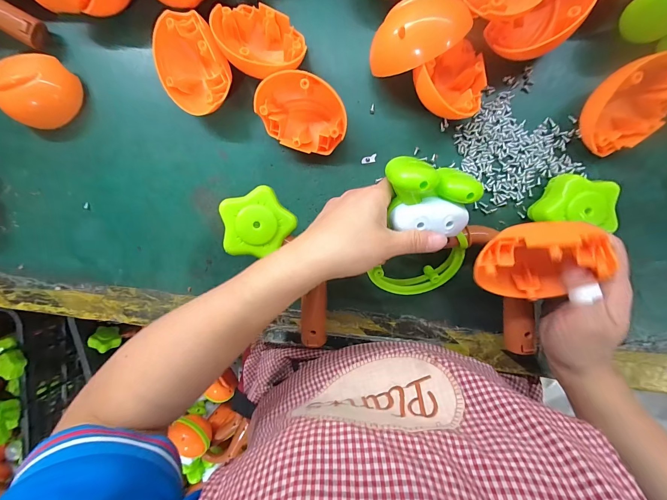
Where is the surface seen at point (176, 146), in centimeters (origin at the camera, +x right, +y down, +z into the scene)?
(-18.3, -12.1, 34.7)

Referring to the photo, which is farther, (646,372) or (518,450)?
(646,372)

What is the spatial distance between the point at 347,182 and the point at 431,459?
0.841ft

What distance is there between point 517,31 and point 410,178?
199mm

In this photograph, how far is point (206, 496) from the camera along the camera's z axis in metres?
0.18

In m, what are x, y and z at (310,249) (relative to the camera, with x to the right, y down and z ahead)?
(-0.017, -0.001, 0.223)

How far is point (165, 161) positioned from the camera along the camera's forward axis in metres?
0.35

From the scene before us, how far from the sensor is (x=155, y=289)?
368 mm

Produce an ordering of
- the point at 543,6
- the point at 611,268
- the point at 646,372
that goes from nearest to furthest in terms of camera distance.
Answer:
the point at 611,268, the point at 543,6, the point at 646,372

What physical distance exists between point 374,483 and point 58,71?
19.28 inches

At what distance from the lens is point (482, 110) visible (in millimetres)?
301

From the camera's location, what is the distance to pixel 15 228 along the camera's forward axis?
1.261 ft

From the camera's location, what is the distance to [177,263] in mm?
358

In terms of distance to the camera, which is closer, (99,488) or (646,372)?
(99,488)

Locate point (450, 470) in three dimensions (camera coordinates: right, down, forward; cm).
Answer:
(6.4, 12.1, 16.3)

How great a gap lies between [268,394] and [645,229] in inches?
17.02

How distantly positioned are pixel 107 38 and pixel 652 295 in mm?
654

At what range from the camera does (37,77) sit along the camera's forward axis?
325mm

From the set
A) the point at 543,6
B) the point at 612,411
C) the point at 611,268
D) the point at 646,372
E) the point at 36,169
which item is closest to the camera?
the point at 611,268

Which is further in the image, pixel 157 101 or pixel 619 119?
pixel 157 101

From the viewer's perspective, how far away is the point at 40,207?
37.2 cm

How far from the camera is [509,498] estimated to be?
0.16 m

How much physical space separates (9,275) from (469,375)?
1.818ft
